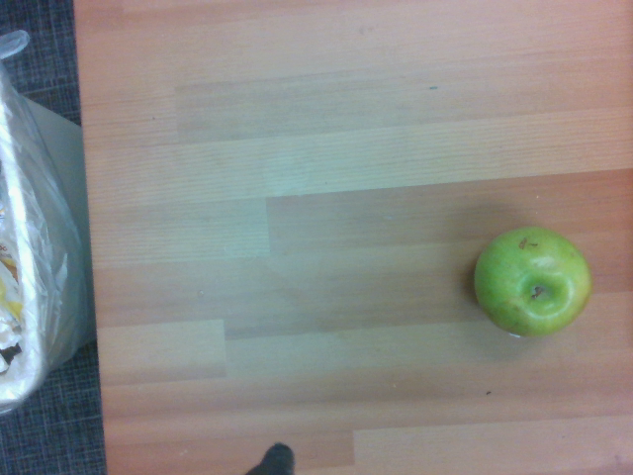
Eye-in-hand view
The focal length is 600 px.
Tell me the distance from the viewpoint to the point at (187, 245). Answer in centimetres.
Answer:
42.1 cm
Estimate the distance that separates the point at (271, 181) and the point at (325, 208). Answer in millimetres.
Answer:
43 mm
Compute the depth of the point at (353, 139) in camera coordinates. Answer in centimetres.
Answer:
41.8 cm
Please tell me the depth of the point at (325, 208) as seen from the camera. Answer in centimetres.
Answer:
41.8 cm
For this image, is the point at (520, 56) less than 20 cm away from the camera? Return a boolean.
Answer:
false
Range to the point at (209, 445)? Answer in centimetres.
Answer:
41.7 cm
